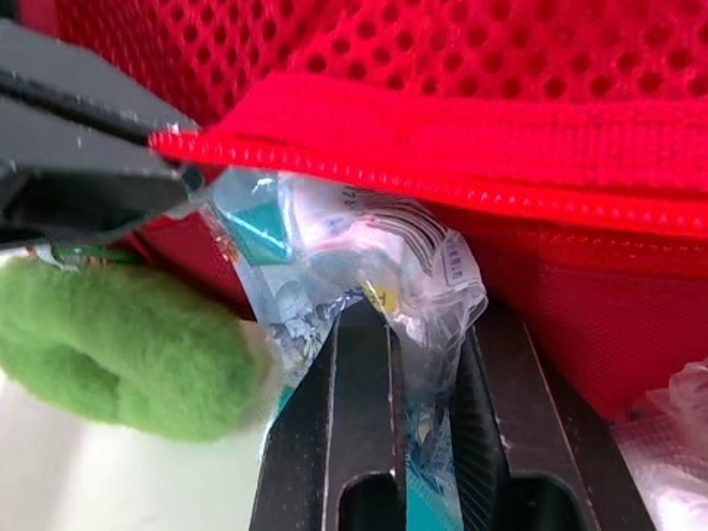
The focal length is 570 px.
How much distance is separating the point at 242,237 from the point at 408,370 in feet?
0.13

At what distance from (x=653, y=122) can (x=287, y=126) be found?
43 millimetres

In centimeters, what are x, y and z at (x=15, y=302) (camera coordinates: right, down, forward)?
(-9.4, 1.0, 15.7)

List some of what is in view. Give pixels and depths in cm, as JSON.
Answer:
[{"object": "green roll", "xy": [119, 345], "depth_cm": 14.8}]

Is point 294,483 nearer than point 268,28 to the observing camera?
Yes

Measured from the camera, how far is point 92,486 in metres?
0.21

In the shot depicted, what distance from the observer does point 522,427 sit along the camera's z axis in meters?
0.06

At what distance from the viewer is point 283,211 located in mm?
92

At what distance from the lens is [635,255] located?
7.1cm

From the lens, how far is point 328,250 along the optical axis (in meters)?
0.08

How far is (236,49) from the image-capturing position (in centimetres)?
10.4

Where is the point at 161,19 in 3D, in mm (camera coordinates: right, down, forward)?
(-37, -47, 110)

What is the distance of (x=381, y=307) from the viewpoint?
3.01 inches

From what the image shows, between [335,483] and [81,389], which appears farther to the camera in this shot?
[81,389]

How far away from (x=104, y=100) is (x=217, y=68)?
0.129 ft

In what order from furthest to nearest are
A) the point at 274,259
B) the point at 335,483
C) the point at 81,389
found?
the point at 81,389, the point at 274,259, the point at 335,483

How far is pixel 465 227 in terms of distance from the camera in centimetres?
7.7

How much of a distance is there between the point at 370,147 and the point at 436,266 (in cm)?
1.8
